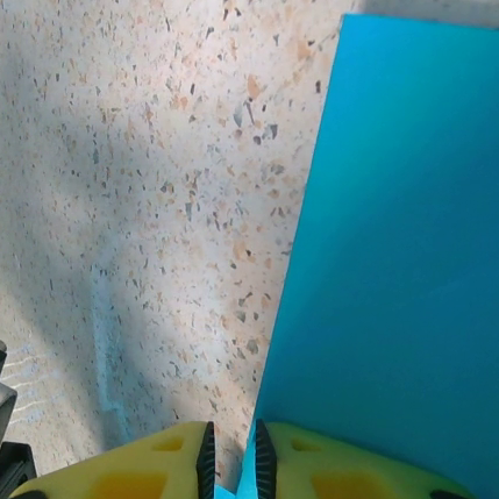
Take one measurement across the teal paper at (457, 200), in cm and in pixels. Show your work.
True size ≈ 5.9 cm
Endpoints: (429, 466), (476, 29)
Size in the image = √((476 - 429)² + (466 - 29)²) = 440 px
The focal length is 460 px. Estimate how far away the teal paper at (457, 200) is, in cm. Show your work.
Depth = focal length × true size / size in the image = 460 × 5.9 / 440 = 6.2 cm
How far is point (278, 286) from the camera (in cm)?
9.0
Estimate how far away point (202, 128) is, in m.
0.100
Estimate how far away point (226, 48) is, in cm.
9.0
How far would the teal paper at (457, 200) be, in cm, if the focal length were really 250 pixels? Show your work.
Depth = focal length × true size / size in the image = 250 × 5.9 / 440 = 3.4 cm
